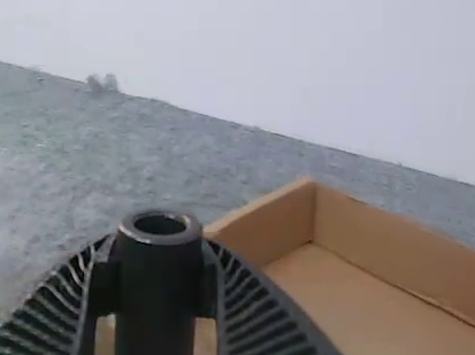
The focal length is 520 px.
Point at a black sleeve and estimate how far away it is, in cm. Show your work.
Location: (155, 301)
Opposite edges: (118, 299), (204, 296)
Size in pixels = √((204 - 118)² + (299 - 296)²) = 86 px
Physical size ≈ 2.0 cm
Depth = focal length × physical size / size in pixels = 520 × 2.0 / 86 = 12.1 cm
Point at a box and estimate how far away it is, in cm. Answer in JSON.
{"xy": [457, 267], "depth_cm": 25.1}
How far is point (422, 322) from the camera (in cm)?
25.0
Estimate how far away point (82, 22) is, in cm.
53.8
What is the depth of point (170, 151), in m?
0.41
